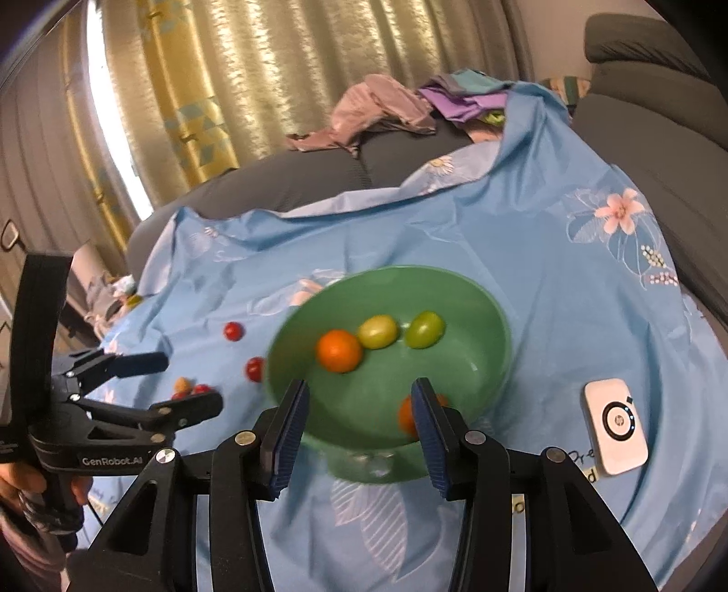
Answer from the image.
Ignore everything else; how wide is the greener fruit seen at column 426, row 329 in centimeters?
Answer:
4.5 cm
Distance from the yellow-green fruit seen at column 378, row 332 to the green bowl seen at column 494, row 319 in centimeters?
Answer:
12.7 cm
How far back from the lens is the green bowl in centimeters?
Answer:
21.2 cm
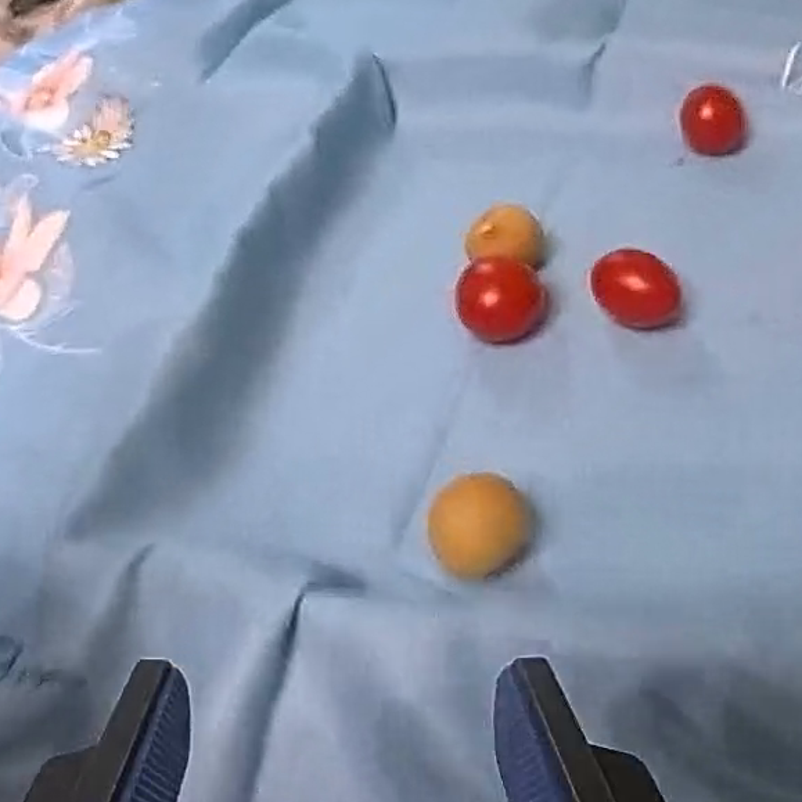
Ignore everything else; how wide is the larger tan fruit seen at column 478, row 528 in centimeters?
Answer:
2.7 cm
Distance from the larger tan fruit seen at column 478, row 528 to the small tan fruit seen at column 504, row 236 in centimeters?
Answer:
11.8 cm
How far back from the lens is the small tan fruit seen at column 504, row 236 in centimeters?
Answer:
28.0 cm
